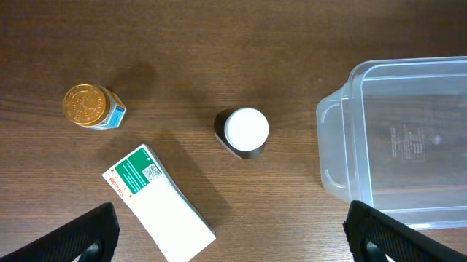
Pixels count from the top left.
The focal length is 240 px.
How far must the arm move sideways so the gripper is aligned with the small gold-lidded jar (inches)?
Compared with the fingertips, the small gold-lidded jar sits off to the side by 5.0 inches left.
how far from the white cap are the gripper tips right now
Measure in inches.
The separation between the fingertips and the white cap measures 2.9 inches.
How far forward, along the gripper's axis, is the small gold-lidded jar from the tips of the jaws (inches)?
Projected onto the approach axis, the distance from the fingertips to the small gold-lidded jar comes to 5.1 inches.
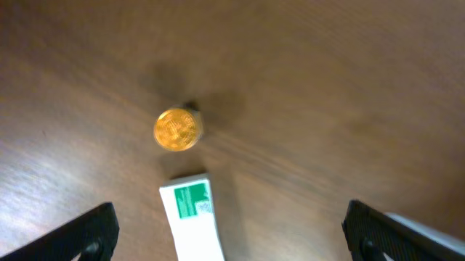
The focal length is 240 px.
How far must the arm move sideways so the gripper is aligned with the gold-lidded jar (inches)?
Compared with the fingertips, the gold-lidded jar sits off to the side by 2.0 inches left.
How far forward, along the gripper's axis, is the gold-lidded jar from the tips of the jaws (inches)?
Projected onto the approach axis, the distance from the fingertips to the gold-lidded jar comes to 4.8 inches.
